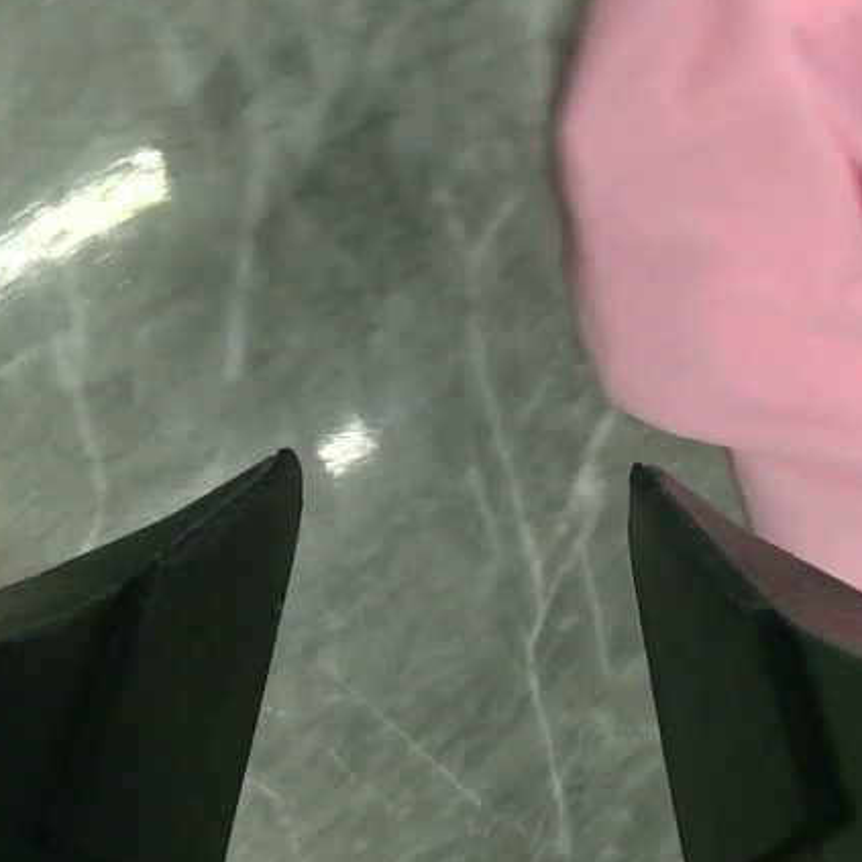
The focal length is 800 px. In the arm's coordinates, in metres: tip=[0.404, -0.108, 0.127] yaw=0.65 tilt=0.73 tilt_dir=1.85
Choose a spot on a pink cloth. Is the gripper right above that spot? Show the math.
Pink cloth: at (860, 233)
Spot straight below the gripper: (367, 370)
Gap right in the image ≈ 0.163 m
Gap up in the image ≈ 0.046 m
Image right, in the arm's axes = (cos(yaw), sin(yaw)) = (cos(0.65), sin(0.65)) = (0.796, 0.605)
Image up, in the arm's axes = (-sin(yaw), cos(yaw)) = (-0.605, 0.796)
Move = gap right * image right + gap up * image up = 0.163 * (0.796, 0.605) + 0.046 * (-0.605, 0.796) = (0.102, 0.135) m
Goal = tip + move = (0.404, -0.108) + (0.102, 0.135) = (0.506, 0.027) m
Distance to move = sqrt(0.102^2 + 0.135^2) = 0.169 m
Lined up (within 0.02 m)? 0.169 >= 0.02, so no
